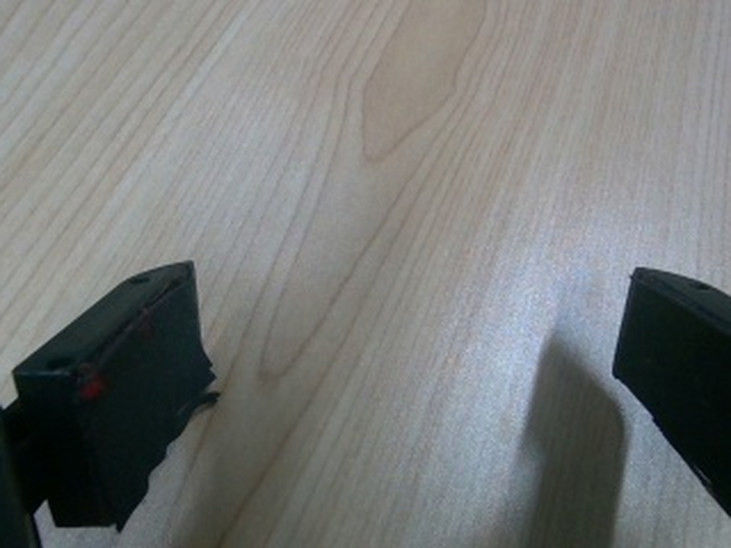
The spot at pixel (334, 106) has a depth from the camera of 132 mm.
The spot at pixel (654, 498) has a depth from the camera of 94 mm.
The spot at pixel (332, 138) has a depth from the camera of 127 mm.
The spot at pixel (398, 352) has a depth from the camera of 104 mm.
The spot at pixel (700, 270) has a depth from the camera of 115 mm.
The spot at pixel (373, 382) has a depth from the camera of 102 mm.
